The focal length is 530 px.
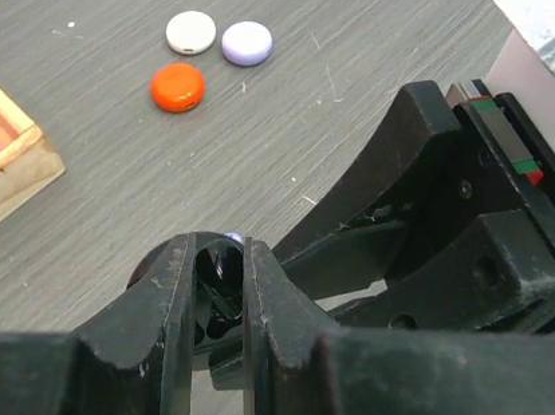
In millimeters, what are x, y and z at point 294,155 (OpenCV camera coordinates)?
(13, -44, 455)

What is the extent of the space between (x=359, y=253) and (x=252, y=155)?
27.1 cm

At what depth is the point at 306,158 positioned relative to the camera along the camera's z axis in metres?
0.453

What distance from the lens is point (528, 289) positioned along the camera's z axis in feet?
0.408

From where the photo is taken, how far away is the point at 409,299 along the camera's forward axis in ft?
0.504

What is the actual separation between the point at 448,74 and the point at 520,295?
0.417m

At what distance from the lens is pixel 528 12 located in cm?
10.5

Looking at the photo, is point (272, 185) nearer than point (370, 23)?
Yes

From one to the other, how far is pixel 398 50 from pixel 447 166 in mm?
387

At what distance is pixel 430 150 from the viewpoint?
6.06 inches

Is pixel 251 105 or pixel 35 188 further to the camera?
pixel 251 105

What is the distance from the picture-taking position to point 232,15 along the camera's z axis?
542 millimetres

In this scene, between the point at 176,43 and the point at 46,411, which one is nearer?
the point at 46,411

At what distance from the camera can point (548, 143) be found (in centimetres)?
14.7

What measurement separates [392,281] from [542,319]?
0.273 feet

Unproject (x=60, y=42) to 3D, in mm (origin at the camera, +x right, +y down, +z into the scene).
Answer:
(-226, -173, 523)

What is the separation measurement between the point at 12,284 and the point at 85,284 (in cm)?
5.8

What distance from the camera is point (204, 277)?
172mm

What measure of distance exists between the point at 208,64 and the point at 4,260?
10.20 inches

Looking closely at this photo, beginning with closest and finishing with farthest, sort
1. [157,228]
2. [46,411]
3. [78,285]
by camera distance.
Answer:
[46,411] → [78,285] → [157,228]

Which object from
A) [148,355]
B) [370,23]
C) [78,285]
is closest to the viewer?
[148,355]

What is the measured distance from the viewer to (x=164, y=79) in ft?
1.541

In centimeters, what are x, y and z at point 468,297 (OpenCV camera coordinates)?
(4.8, 2.3, 13.8)
